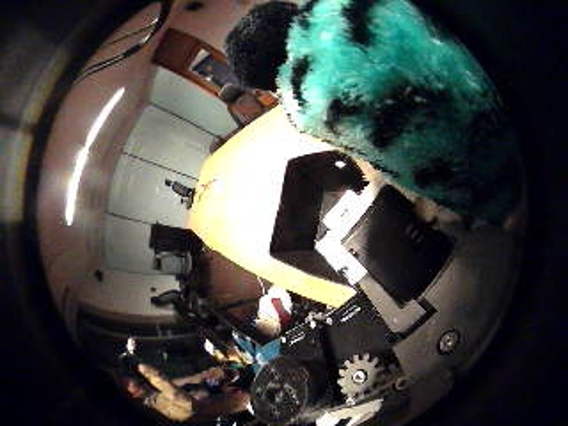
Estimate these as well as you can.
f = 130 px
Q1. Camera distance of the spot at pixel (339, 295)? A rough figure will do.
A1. Approx. 438 mm.

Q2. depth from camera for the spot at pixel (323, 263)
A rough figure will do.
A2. Approx. 344 mm.

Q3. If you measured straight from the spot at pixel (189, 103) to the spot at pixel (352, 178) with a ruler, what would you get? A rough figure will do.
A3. Approx. 4347 mm.

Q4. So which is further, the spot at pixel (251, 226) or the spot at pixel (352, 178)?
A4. The spot at pixel (251, 226).

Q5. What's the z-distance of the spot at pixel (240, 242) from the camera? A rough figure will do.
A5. Approx. 884 mm.

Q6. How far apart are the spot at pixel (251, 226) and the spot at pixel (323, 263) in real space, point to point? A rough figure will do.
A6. Approx. 597 mm.

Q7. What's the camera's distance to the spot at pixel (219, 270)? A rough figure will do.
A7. Approx. 2413 mm.

